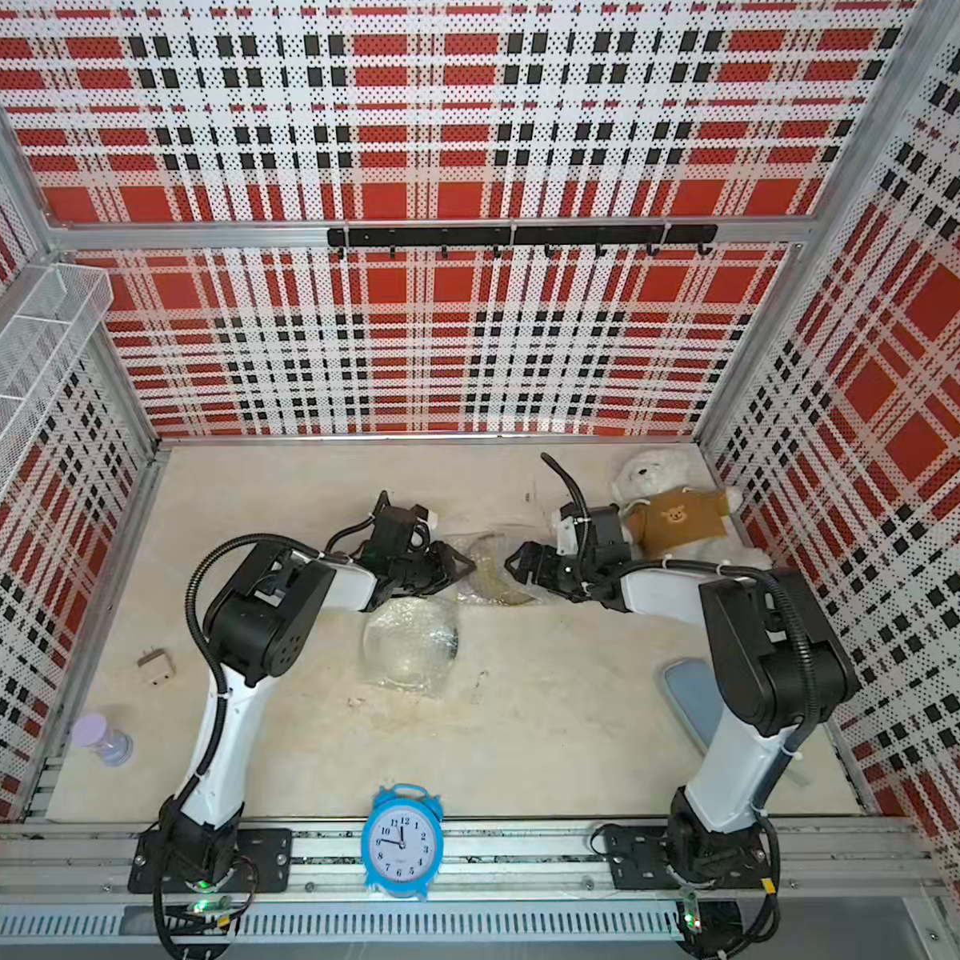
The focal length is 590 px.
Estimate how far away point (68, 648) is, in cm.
98.5
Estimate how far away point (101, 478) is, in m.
1.102
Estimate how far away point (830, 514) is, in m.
0.920
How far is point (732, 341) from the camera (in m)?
1.096
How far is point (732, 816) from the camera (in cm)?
61.6
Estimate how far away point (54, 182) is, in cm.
86.7
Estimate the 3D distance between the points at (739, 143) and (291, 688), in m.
1.030
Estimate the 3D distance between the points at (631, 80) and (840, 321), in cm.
47.8
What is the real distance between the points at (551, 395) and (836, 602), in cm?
60.6
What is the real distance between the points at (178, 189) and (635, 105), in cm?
65.8
